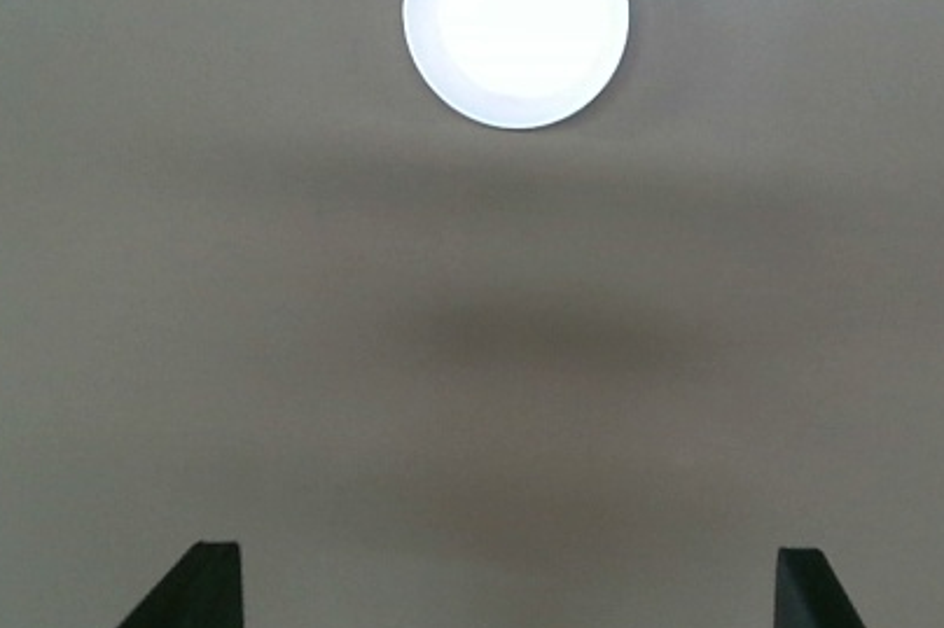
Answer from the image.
Q1. sideways move needed to align with the white bowl @ <512, 1> (inches)?
A1. From here, 1 in left.

Q2. Measured only along the gripper's pointing direction, how far away from the fingertips is the white bowl @ <512, 1> (inches)?
A2. Approximately 14 in.

Q3. Teleop check: in the wrist view, should I jog up or down to line up with the white bowl @ <512, 1>, and how far (inches)?
A3. Roughly 6 in up.

